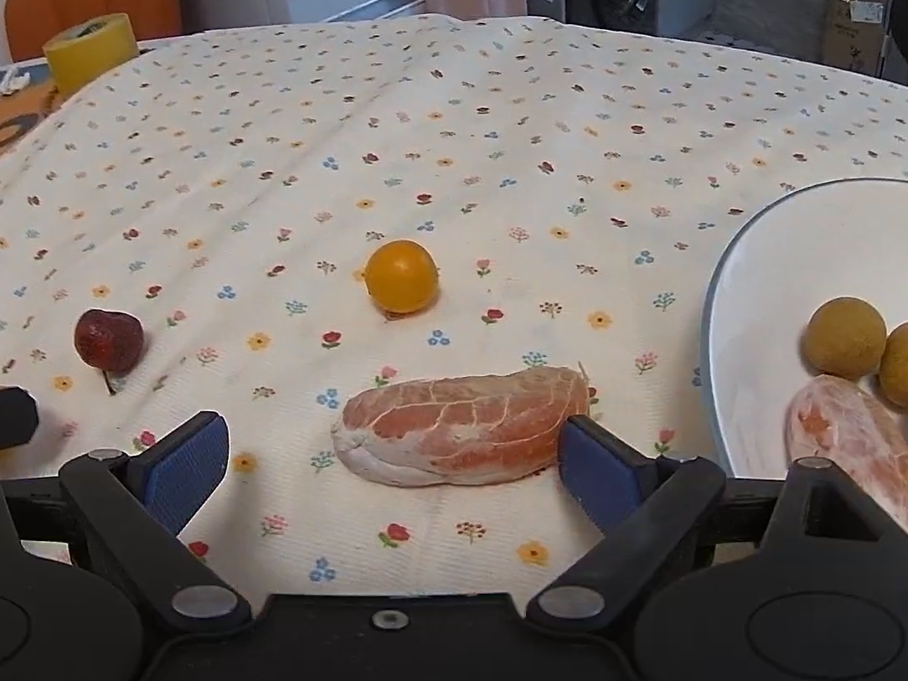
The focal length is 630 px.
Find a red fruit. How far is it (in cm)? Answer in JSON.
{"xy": [109, 341], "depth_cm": 20.2}
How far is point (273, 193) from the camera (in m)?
0.280
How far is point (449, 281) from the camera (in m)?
0.230
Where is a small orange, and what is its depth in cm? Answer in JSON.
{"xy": [402, 273], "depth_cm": 21.1}
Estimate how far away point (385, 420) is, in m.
0.159
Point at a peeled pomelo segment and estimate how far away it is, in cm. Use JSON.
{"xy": [477, 431], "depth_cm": 15.4}
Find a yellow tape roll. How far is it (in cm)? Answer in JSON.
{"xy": [80, 54], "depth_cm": 44.1}
